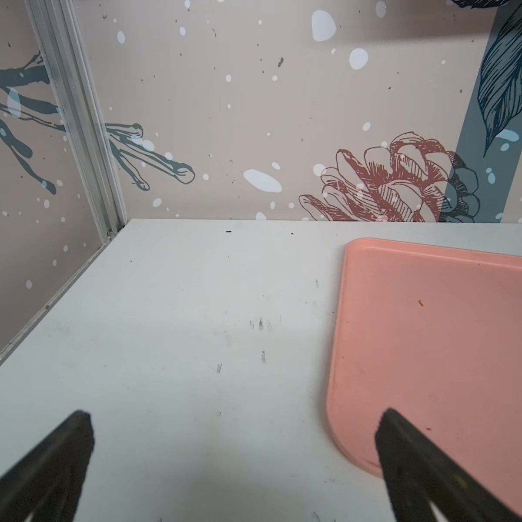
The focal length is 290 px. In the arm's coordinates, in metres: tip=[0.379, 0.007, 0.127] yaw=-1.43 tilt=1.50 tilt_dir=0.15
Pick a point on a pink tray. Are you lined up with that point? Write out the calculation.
Pink tray: pixel (501, 346)
Going straight down, the gripper lands: below the picture
Offset right in the picture ~ 0.225 m
Offset up in the picture ~ 0.119 m
Picture right, in the arm's axes = (cos(yaw), sin(yaw)) = (cos(-1.43), sin(-1.43)) = (0.140, -0.990)
Picture up, in the arm's axes = (-sin(yaw), cos(yaw)) = (0.990, 0.140)
Move = offset right * picture right + offset up * picture up = 0.225 * (0.140, -0.990) + 0.119 * (0.990, 0.140) = (0.149, -0.206) m
Goal = tip + move = (0.379, 0.007) + (0.149, -0.206) = (0.528, -0.199) m
Distance to move = sqrt(0.149**2 + (-0.206)**2) = 0.254 m
Lined up (within 0.02 m)? 0.254 >= 0.02, so no
